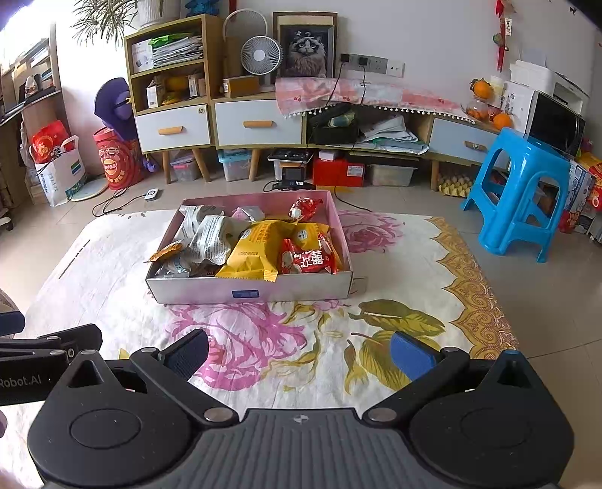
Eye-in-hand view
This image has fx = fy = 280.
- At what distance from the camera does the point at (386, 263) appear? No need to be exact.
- roughly 39 cm
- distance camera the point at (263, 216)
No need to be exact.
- roughly 41 cm
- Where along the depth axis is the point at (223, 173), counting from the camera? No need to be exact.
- roughly 129 cm
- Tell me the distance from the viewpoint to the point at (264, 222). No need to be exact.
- roughly 35 cm
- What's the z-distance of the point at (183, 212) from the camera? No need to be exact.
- roughly 39 cm
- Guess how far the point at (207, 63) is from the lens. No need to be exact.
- roughly 84 cm
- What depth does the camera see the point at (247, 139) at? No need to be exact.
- roughly 108 cm
